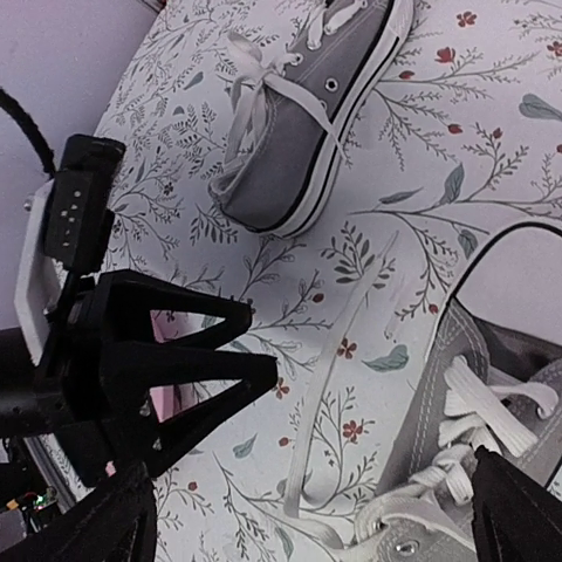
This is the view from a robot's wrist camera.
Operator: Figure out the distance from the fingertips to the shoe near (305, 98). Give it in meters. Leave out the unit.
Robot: 0.208
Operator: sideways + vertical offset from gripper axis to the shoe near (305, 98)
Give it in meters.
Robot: 0.003 left, 0.090 up
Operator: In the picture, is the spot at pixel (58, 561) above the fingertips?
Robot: no
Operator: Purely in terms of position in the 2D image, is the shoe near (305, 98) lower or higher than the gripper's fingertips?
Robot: higher
